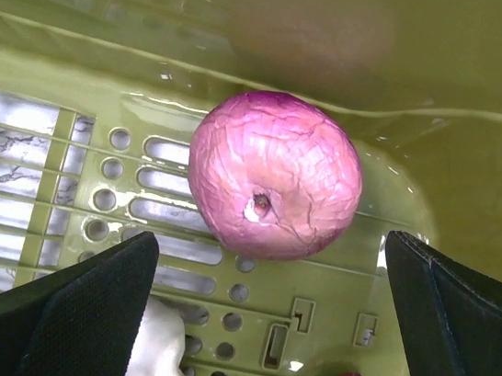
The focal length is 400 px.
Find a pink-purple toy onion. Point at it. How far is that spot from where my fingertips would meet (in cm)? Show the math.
Where the fingertips would meet: pixel (271, 240), depth ≈ 14.9 cm
Pink-purple toy onion: pixel (276, 174), depth ≈ 15.0 cm
Ahead = object depth − fingertip depth = 15.0 − 14.9 = 0.1 cm
Right of the fingertips ≈ 0.2 cm
Down from the fingertips ≈ -2.5 cm
Straight-line distance = √(ahead² + right² + down²) = √(0.1² + 0.2² + (-2.5)²) = 2.5 cm
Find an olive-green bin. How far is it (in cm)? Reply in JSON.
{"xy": [496, 48], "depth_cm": 10.2}
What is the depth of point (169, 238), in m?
0.208
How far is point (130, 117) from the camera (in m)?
0.206
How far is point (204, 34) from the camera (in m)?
0.138
